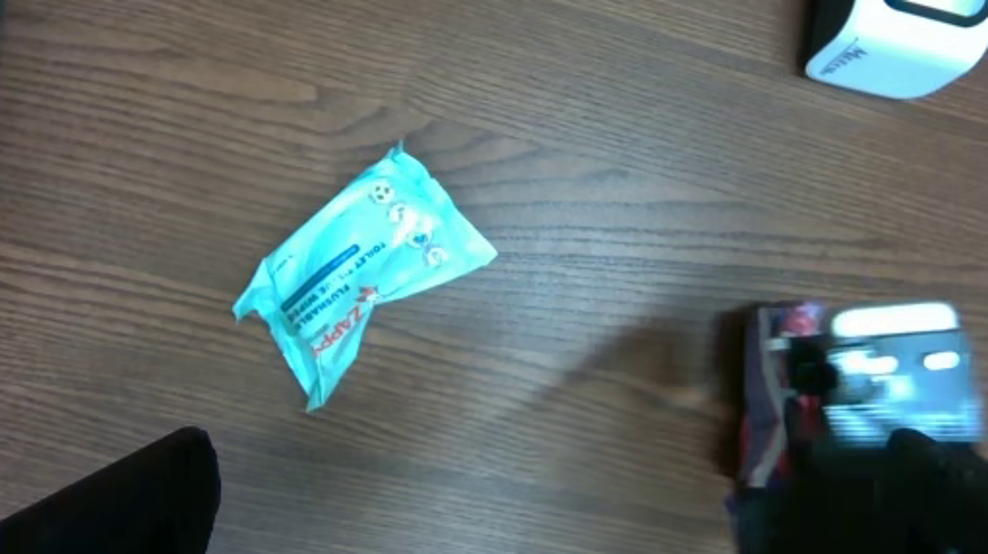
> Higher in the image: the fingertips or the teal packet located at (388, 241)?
In the image, the teal packet located at (388, 241) appears higher than the fingertips.
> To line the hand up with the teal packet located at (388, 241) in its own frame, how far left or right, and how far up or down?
Move the gripper 8 centimeters to the left and 7 centimeters down.
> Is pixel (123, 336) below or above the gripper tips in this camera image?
In the camera image, pixel (123, 336) is above the gripper tips.
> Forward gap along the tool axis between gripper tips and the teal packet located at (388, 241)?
22 centimeters or so.
